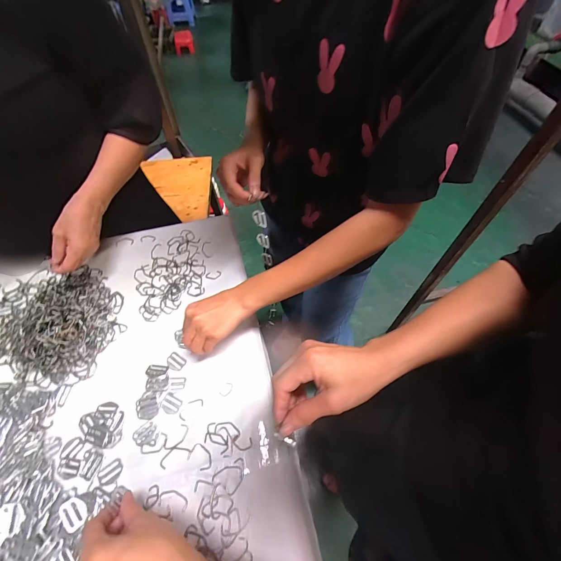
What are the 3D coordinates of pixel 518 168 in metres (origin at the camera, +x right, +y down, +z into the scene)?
(0.470, -0.221, 0.592)

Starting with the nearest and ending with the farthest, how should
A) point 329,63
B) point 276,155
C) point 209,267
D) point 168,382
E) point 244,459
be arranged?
1. point 329,63
2. point 244,459
3. point 168,382
4. point 276,155
5. point 209,267

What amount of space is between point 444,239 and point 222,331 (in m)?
1.42

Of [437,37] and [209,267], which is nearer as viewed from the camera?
[437,37]

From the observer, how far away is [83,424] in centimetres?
42.8

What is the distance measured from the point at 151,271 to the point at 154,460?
0.32 metres

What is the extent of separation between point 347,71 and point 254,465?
1.632 feet

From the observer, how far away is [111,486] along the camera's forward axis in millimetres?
390

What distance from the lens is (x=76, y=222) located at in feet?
1.58

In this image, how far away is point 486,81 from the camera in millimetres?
280

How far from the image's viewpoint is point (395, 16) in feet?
0.89

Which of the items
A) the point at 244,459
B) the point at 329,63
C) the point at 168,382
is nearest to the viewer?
the point at 329,63

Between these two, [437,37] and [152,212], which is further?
[152,212]

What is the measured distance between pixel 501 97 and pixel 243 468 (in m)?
0.53

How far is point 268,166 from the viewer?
0.54 metres

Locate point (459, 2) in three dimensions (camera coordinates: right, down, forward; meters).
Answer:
(0.147, -0.227, 0.245)

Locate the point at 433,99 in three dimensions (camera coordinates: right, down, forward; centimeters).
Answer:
(14.4, -17.1, 28.2)

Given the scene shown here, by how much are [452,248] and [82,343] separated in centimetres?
85.9

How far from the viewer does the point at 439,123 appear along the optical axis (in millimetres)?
297

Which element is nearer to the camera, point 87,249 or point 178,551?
point 178,551

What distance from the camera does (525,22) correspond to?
0.26 m

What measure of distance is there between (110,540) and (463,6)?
54.3 cm

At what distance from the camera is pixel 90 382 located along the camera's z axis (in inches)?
18.30
